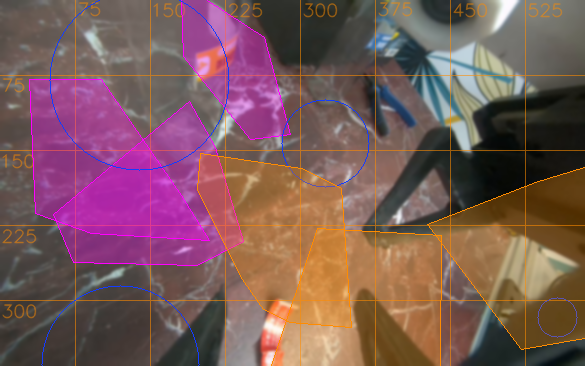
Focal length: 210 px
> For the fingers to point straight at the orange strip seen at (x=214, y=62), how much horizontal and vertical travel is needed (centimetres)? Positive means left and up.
5.2, 9.3
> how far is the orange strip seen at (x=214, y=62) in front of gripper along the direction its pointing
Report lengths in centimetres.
9.4
